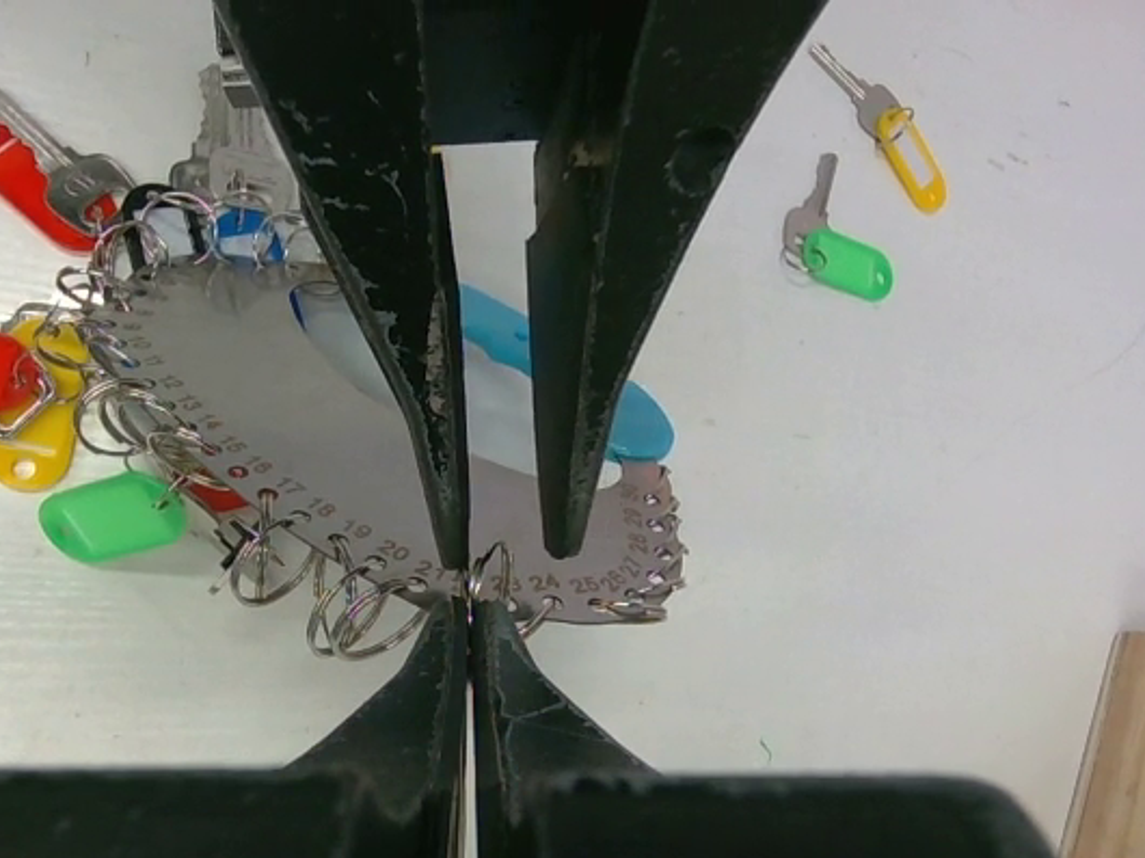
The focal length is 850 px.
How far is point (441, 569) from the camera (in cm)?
16.7
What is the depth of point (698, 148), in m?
0.101
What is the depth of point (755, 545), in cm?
31.8
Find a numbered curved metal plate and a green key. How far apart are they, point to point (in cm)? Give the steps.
Numbered curved metal plate: at (212, 333), depth ≈ 23.3 cm
Green key: at (117, 517), depth ≈ 22.5 cm
Offset in the image plane ≈ 5.6 cm
Depth offset = 23.3 − 22.5 = 0.8 cm
Distance = √(offset in the image plane² + depth offset²) = √(5.6² + 0.8²) = 5.7 cm
